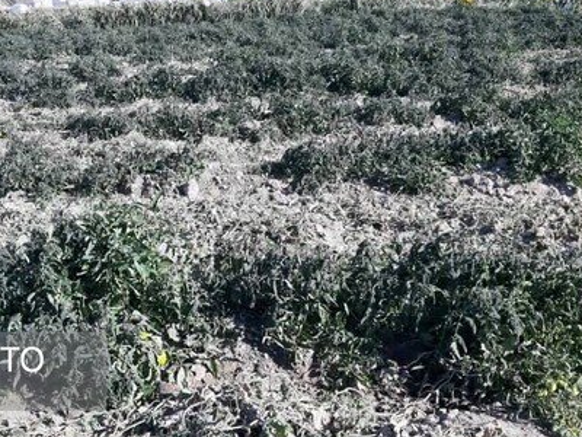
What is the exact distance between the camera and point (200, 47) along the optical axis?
55.5 feet

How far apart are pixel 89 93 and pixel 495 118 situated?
6.51 metres

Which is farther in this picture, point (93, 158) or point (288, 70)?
point (288, 70)

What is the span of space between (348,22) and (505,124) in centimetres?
1290

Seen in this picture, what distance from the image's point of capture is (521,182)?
734 cm

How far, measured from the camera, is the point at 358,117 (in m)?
10.0

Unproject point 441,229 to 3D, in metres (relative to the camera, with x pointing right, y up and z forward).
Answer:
(1.32, -0.09, 6.35)

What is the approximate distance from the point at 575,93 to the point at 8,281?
8579 mm

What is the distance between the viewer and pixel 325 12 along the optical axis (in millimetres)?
27806

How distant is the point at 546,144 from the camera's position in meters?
7.59

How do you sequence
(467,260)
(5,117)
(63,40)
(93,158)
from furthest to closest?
(63,40), (5,117), (93,158), (467,260)

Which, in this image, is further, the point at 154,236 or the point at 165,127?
the point at 165,127

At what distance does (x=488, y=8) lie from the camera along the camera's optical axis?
984 inches

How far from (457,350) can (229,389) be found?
1.29 meters

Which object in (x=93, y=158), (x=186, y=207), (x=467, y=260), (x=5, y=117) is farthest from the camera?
(x=5, y=117)

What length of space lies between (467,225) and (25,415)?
13.7 ft

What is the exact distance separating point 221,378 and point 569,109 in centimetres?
700

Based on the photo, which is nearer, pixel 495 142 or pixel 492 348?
pixel 492 348

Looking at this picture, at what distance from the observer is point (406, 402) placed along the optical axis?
13.3ft

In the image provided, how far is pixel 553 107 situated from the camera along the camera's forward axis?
31.5 ft

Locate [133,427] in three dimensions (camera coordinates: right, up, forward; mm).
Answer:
(-825, -1088, 3706)

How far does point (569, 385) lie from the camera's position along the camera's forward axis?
12.9 feet

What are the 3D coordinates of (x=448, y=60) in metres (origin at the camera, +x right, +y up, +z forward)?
(2.93, 2.94, 13.39)
